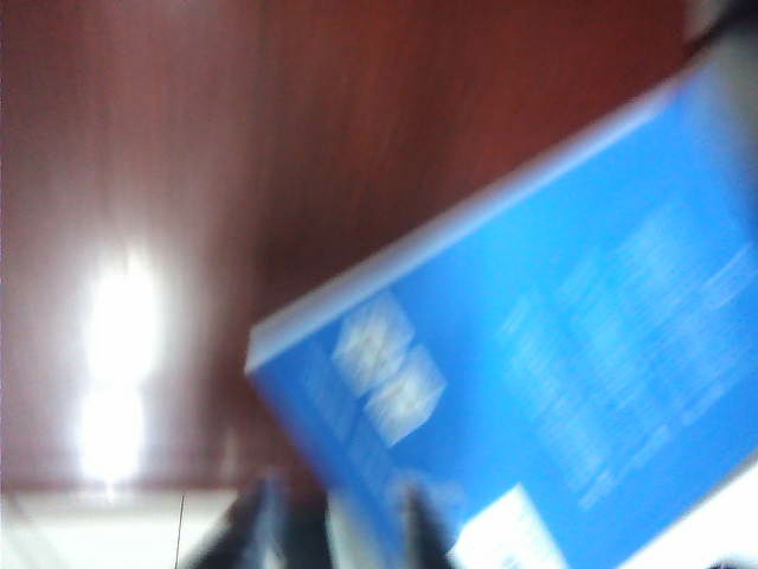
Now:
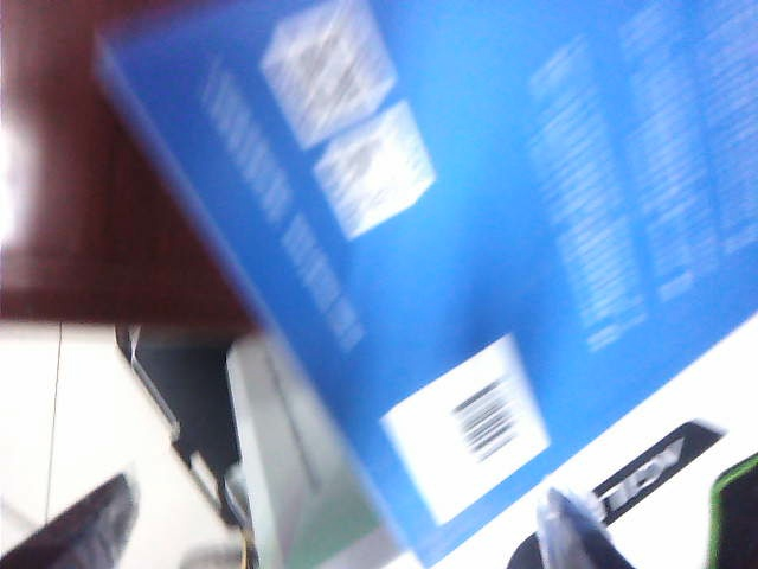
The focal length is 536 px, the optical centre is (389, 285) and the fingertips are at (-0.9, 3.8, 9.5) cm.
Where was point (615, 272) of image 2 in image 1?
[587, 449]
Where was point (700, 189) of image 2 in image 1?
[645, 382]
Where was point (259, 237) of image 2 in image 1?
[334, 452]
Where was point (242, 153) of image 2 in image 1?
[322, 406]
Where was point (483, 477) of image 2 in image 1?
out of view
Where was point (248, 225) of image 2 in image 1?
[327, 446]
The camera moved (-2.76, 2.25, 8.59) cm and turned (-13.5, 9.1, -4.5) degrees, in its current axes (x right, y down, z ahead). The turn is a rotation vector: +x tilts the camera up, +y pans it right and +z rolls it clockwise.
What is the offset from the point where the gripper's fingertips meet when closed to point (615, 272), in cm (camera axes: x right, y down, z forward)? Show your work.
Same point in image 1: (587, 449)
Lens distortion: small
Corrected for the turn = (587, 449) rotated by (13.5, -9.1, 4.5) degrees = (481, 324)
Disparity in x = 481 - 615 = -134 px
Pixels from centre = 481 - 389 = 92 px
Depth = (focal length * move right - pixels from centre * move ahead) / disparity = (536 * (-2.76) - 92 * 8.59) / (-134) = (-1479.36 - 790.28) / (-134) = -2269.64 / (-134) = 16.9 cm
Right of the camera = (x - centre x) * depth / focal length = (615 - 389) * 16.9 / 536 = 7.1 cm
Down from the camera = (y - centre y) * depth / focal length = (272 - 285) * 16.9 / 536 = -0.4 cm
Offset = (right, down, depth) - fingertips = (7.1, -0.4, 16.9) - (-0.9, 3.8, 9.5) = (8.0, -4.2, 7.4) cm
Between the fingers? no
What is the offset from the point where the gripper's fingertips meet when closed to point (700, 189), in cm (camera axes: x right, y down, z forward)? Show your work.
Same point in image 1: (645, 382)
Lens distortion: small
Corrected for the turn = (645, 382) rotated by (13.5, -9.1, 4.5) degrees = (541, 268)
Disparity in x = 541 - 700 = -159 px
Pixels from centre = 541 - 389 = 152 px
Depth = (focal length * move right - pixels from centre * move ahead) / disparity = (536 * (-2.76) - 152 * 8.59) / (-159) = (-1479.36 - 1305.68) / (-159) = -2785.04 / (-159) = 17.5 cm
Right of the camera = (x - centre x) * depth / focal length = (700 - 389) * 17.5 / 536 = 10.2 cm
Down from the camera = (y - centre y) * depth / focal length = (189 - 285) * 17.5 / 536 = -3.1 cm
Offset = (right, down, depth) - fingertips = (10.2, -3.1, 17.5) - (-0.9, 3.8, 9.5) = (11.1, -6.9, 8.0) cm
Between the fingers? no
